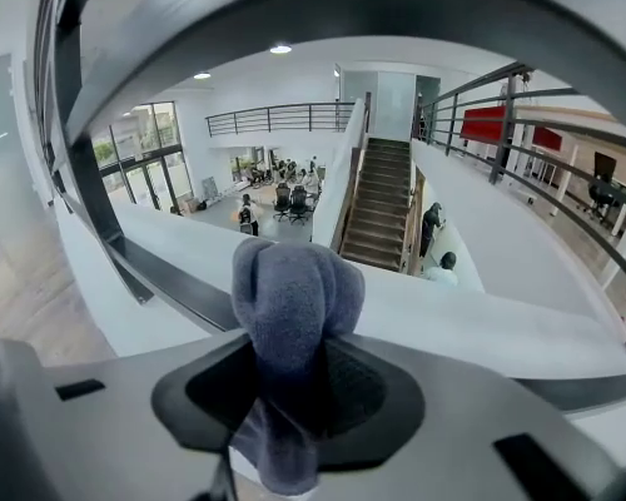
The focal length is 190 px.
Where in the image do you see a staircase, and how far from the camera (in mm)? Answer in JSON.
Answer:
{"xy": [386, 197], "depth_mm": 4087}

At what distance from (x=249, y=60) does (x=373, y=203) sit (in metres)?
5.906

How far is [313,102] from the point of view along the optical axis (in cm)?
495.9

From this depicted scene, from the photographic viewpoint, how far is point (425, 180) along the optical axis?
3.273 m

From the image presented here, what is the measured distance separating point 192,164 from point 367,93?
6710 millimetres

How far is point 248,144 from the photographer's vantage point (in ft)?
19.981

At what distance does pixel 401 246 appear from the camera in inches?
144.50

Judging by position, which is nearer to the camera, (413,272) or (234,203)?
(413,272)

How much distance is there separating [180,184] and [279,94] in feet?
16.723

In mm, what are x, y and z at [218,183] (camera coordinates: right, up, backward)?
(-4316, 3074, -7673)

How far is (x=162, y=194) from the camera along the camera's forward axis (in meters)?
5.511

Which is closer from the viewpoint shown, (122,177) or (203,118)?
(122,177)

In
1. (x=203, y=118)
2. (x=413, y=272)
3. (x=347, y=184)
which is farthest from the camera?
(x=203, y=118)

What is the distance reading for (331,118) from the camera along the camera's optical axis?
5.052m

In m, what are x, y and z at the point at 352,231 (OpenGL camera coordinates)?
(0.836, 0.403, -3.968)

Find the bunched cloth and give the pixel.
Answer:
(294, 304)

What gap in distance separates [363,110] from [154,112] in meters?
6.896

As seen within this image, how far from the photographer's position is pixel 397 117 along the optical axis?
17.954ft

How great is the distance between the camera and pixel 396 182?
4163 millimetres
